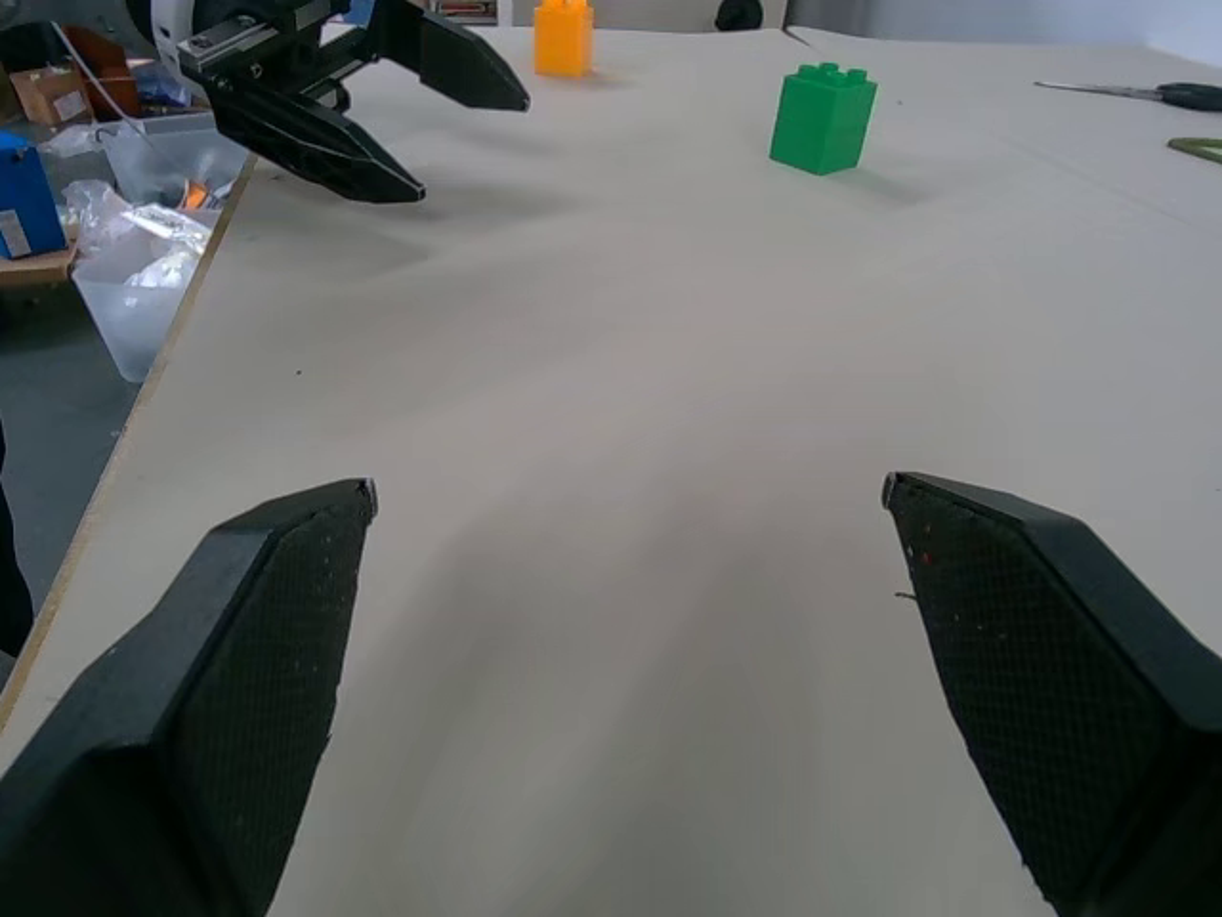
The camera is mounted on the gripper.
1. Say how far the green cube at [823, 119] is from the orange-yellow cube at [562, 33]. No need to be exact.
22 centimetres
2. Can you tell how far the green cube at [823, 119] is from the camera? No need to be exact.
34 centimetres
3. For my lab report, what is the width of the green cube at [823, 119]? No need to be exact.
4 centimetres
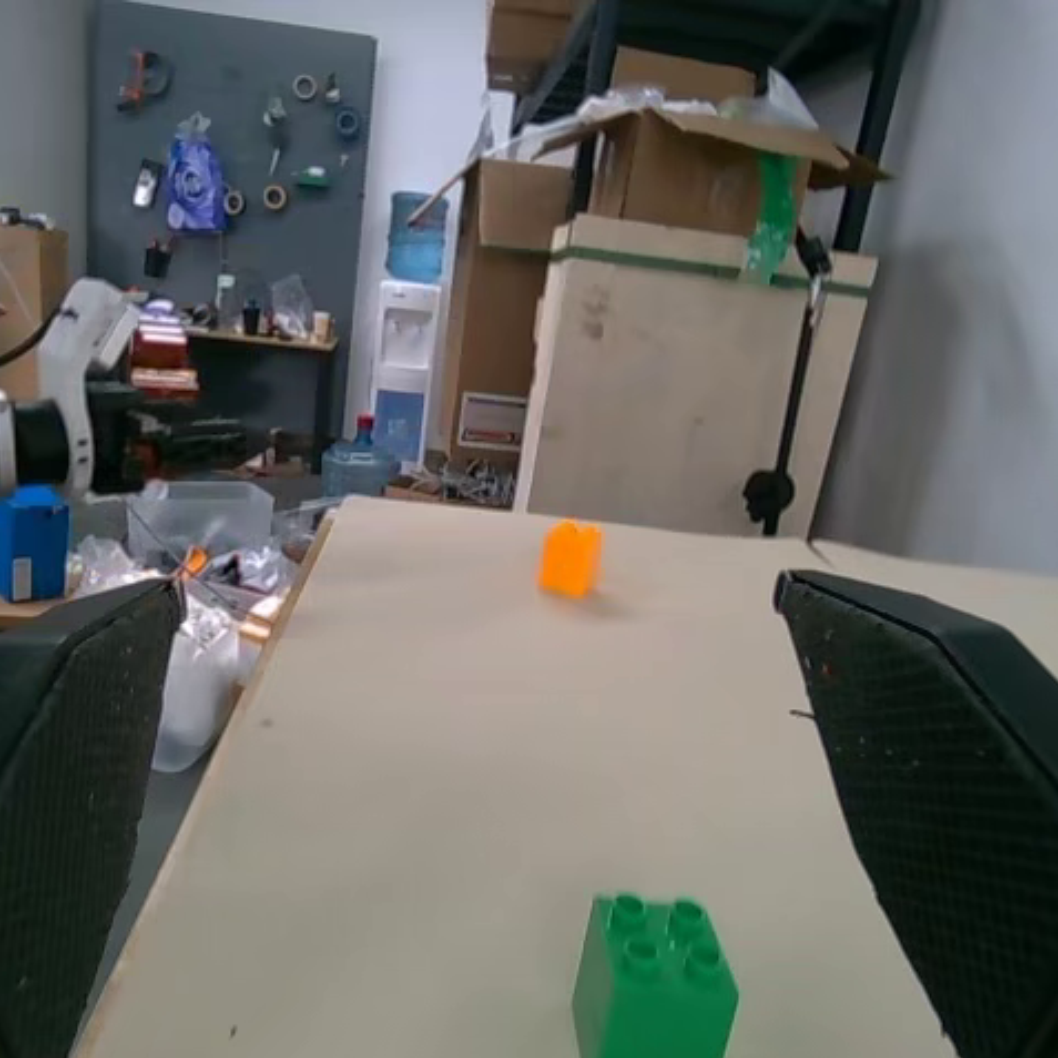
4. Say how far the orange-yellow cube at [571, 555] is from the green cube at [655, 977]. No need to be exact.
37 centimetres
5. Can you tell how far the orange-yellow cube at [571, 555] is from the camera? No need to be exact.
57 centimetres
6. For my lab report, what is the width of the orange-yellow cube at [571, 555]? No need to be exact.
4 centimetres
